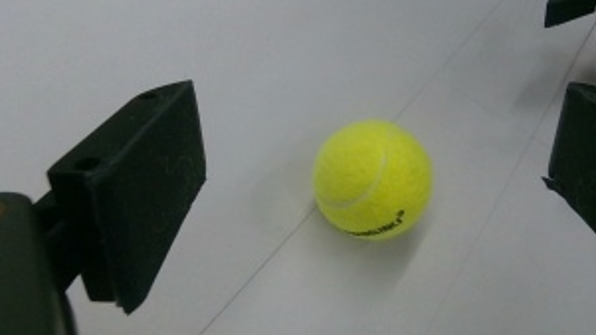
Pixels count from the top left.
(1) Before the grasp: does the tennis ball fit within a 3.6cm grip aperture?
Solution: no
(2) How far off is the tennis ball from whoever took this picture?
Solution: 21.5cm
